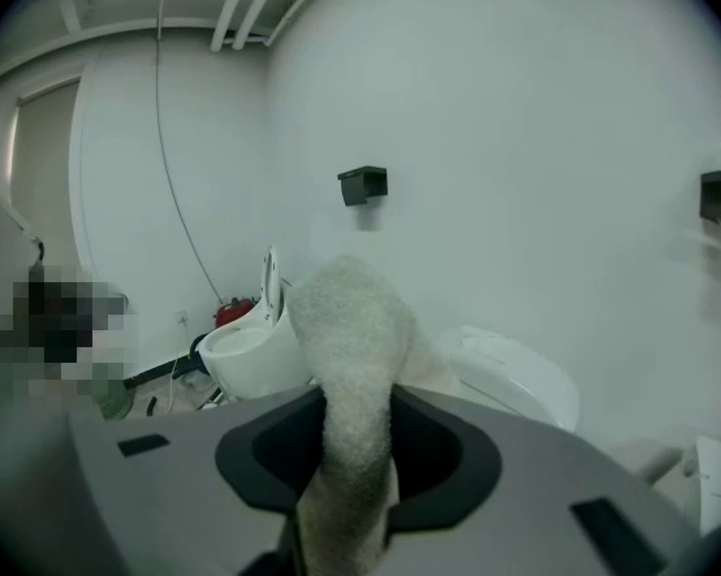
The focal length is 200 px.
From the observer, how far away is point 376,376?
9.5 centimetres

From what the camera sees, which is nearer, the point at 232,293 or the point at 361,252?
the point at 361,252

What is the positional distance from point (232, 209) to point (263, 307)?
79.5 centimetres

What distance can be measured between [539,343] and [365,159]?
900 mm

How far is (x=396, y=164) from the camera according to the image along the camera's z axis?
62.7 centimetres

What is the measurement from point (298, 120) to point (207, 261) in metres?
1.132

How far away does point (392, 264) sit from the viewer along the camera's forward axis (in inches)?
31.06

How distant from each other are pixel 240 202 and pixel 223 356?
111.5 centimetres

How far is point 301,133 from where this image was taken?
938mm

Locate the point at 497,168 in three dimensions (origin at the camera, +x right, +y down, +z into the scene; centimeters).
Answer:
(36.5, -32.1, 41.2)

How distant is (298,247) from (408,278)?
893mm

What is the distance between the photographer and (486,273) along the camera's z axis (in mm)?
532

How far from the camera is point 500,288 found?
51.1 centimetres

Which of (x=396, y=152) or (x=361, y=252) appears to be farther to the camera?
(x=361, y=252)

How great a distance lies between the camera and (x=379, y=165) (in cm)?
67.6

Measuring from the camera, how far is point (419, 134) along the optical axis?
1.726 ft

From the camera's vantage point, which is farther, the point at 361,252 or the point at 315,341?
the point at 361,252

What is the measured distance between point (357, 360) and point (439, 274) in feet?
2.045

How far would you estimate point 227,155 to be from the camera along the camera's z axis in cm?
110.3

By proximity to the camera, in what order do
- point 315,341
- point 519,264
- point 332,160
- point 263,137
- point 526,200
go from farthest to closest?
point 263,137 > point 332,160 > point 519,264 > point 526,200 > point 315,341

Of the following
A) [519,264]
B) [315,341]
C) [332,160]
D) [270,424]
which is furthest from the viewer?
[332,160]

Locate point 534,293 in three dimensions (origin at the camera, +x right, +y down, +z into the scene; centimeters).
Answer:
(48.5, 1.3, 44.1)

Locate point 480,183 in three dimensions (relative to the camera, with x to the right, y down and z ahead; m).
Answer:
(0.336, -0.293, 0.461)
